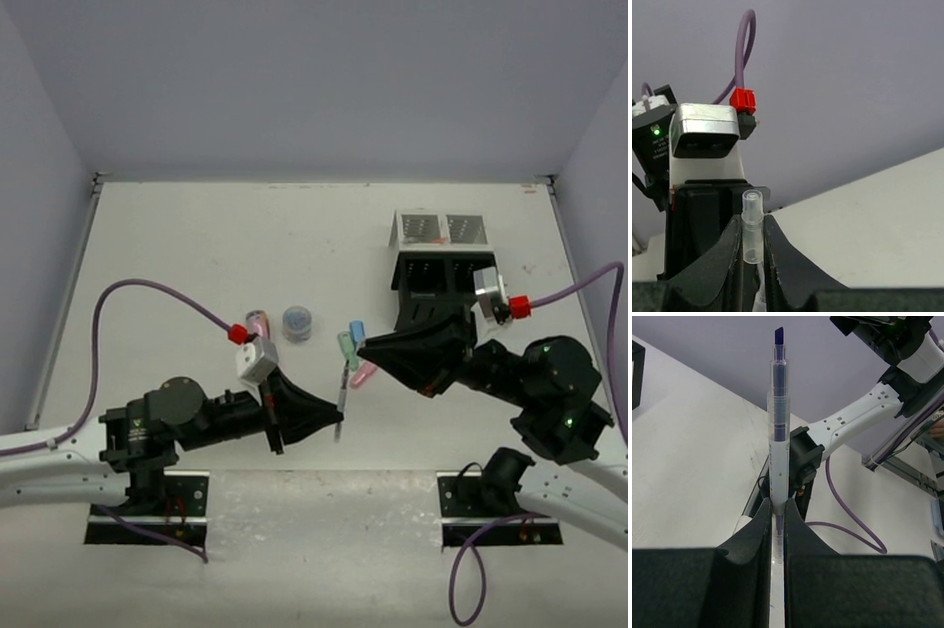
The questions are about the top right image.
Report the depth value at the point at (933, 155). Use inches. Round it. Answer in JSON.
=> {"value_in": 34}
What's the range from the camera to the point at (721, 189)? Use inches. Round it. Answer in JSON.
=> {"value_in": 10}
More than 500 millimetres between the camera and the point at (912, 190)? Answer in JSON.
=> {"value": true}
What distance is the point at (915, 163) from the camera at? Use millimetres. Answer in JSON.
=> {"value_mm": 854}
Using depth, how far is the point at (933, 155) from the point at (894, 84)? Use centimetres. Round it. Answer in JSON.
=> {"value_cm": 19}
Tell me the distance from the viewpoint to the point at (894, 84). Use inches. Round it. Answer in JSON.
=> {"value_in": 33}
